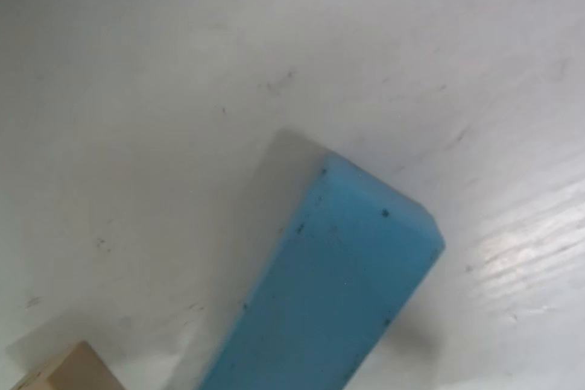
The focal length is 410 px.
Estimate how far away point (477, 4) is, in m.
0.076
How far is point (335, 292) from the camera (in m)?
0.084
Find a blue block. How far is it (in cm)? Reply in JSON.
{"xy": [362, 243], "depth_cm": 8.0}
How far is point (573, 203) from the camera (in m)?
0.086
